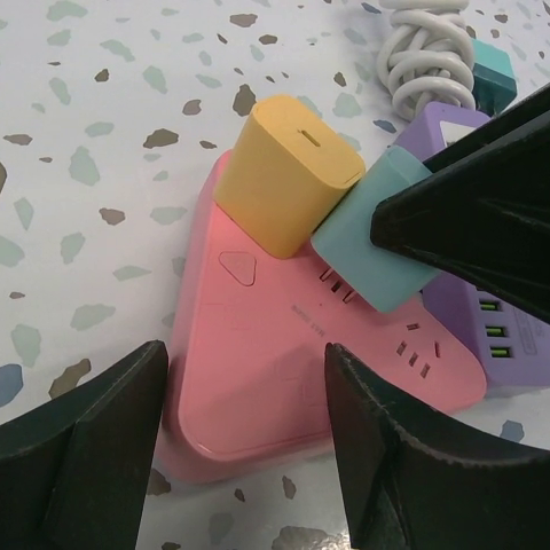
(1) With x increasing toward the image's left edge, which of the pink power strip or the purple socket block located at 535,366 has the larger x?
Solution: the pink power strip
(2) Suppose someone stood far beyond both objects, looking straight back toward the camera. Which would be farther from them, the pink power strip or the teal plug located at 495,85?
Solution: the pink power strip
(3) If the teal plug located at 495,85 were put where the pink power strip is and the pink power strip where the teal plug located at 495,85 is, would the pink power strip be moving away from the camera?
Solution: yes
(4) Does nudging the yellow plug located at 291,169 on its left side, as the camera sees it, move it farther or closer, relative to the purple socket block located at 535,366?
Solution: closer
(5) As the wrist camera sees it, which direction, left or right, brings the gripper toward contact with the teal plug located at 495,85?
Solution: right
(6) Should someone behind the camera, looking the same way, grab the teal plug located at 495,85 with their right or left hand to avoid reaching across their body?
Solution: right
